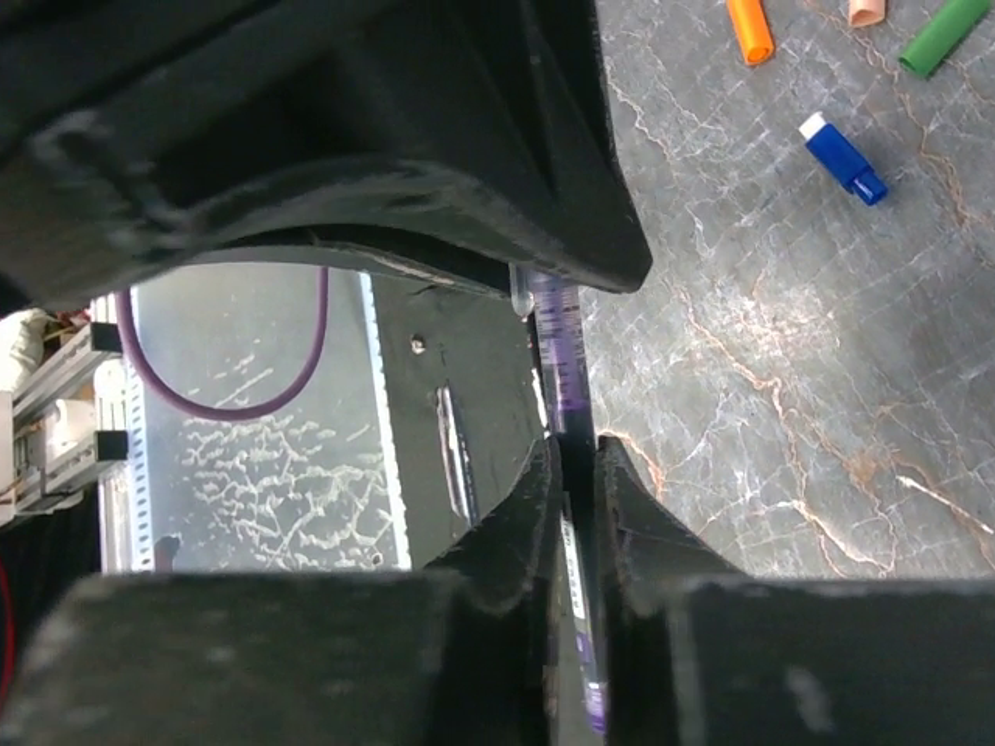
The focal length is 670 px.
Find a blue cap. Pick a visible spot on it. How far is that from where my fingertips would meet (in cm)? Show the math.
Where the fingertips would meet: at (581, 451), depth ≈ 15.0 cm
Blue cap: at (832, 148), depth ≈ 24.7 cm
Forward = object depth - fingertip depth = 24.7 - 15.0 = 9.7 cm
Right of the fingertips ≈ 9.1 cm
Down from the fingertips ≈ -10.0 cm
Total distance = √(forward² + right² + down²) = √(9.7² + 9.1² + (-10.0)²) = 16.6 cm
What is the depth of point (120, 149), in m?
0.048
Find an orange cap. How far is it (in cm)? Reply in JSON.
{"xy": [754, 50], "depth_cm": 27.3}
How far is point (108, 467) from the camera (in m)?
0.628
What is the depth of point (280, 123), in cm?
7.1
